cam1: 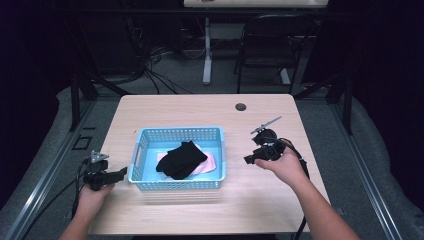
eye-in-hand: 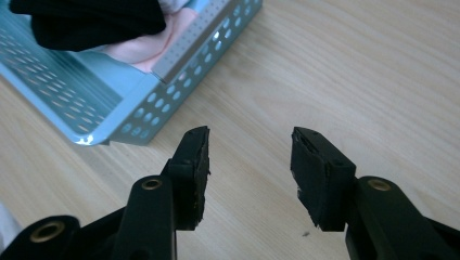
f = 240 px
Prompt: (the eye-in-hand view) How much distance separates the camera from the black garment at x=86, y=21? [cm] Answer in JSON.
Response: {"value_cm": 22.7}

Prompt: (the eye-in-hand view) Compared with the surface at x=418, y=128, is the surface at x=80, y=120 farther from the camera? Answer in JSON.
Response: {"value": false}

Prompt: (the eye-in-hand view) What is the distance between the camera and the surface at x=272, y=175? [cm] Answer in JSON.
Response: {"value_cm": 21.0}

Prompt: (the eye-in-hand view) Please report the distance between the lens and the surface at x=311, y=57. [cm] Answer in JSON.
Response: {"value_cm": 22.8}

